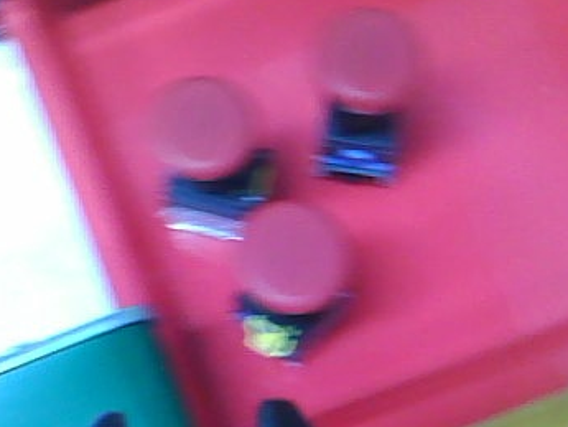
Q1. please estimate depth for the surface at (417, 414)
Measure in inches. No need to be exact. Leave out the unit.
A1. 11

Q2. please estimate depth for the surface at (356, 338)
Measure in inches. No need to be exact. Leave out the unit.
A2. 13

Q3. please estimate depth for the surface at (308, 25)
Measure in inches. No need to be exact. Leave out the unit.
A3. 15

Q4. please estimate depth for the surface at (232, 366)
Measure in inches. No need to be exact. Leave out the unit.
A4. 13

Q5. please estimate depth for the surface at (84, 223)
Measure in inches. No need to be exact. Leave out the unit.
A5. 12

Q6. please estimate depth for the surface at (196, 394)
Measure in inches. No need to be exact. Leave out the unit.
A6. 12

